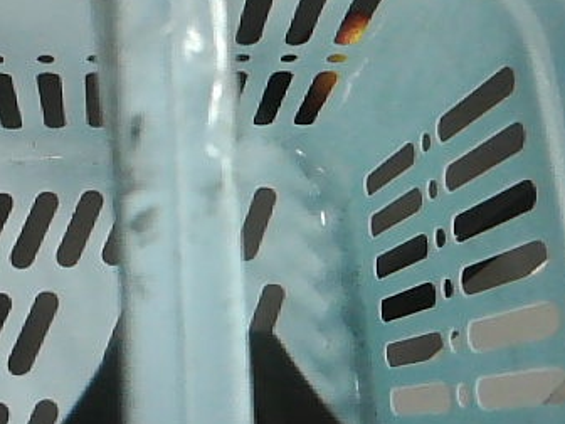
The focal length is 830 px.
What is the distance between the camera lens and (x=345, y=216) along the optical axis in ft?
1.127

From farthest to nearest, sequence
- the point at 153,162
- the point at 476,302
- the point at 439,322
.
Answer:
the point at 439,322 → the point at 476,302 → the point at 153,162

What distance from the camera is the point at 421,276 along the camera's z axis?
0.296 m

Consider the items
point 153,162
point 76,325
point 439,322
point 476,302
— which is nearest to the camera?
point 153,162

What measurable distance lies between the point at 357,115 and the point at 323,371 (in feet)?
0.329

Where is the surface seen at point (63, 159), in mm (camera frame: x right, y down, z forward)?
(-90, -22, 333)

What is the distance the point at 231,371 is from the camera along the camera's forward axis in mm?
79

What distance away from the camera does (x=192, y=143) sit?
0.085m

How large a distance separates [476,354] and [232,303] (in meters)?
0.194

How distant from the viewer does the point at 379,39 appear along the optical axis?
273mm

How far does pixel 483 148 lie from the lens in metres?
0.262

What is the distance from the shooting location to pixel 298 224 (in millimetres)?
344

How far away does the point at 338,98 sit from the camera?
0.310 meters

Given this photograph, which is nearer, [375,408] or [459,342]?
[459,342]

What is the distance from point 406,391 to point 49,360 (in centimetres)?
13.3

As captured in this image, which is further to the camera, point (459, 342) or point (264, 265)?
point (264, 265)

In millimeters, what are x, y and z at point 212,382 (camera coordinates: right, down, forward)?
(-7, 16, 79)

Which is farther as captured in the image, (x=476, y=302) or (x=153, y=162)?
(x=476, y=302)

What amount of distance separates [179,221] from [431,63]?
199 mm

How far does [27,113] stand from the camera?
0.300 metres

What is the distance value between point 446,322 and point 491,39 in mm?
93

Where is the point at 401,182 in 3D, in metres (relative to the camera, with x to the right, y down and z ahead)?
(0.043, -0.011, 0.309)

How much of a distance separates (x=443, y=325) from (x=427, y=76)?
0.082m
